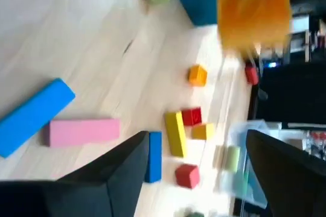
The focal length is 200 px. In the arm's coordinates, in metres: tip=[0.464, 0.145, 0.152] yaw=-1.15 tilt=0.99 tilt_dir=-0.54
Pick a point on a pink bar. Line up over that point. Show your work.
Pink bar: at (84, 131)
Going straight down, the gripper lands at: (79, 138)
Gap right in the image ≈ 0.005 m
Gap up in the image ≈ 0.006 m
Image right, in the arm's axes = (cos(yaw), sin(yaw)) = (cos(-1.15), sin(-1.15)) = (0.408, -0.913)
Image up, in the arm's axes = (-sin(yaw), cos(yaw)) = (0.913, 0.408)
Move = gap right × image right + gap up × image up = 0.005 × (0.408, -0.913) + 0.006 × (0.913, 0.408) = (0.008, -0.002) m
New position = tip + move = (0.464, 0.145) + (0.008, -0.002) = (0.472, 0.143) m
Distance to move = √(0.008² + (-0.002)²) = 0.008 m
Lined up before the move (within 0.02 m)? 0.008 < 0.02, so yes
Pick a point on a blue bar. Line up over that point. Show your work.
Blue bar: at (27, 116)
Going straight down, the gripper lands at: (79, 138)
Gap right in the image ≈ -0.046 m
Gap up in the image ≈ 0.019 m
Image right, in the arm's axes = (cos(yaw), sin(yaw)) = (cos(-1.15), sin(-1.15)) = (0.408, -0.913)
Image up, in the arm's axes = (-sin(yaw), cos(yaw)) = (0.913, 0.408)
Move = gap right × image right + gap up × image up = -0.046 × (0.408, -0.913) + 0.019 × (0.913, 0.408) = (-0.001, 0.050) m
New position = tip + move = (0.464, 0.145) + (-0.001, 0.050) = (0.463, 0.195) m
Distance to move = √((-0.001)² + 0.050²) = 0.050 m
Lined up before the move (within 0.02 m)? 0.050 ≥ 0.02, so no
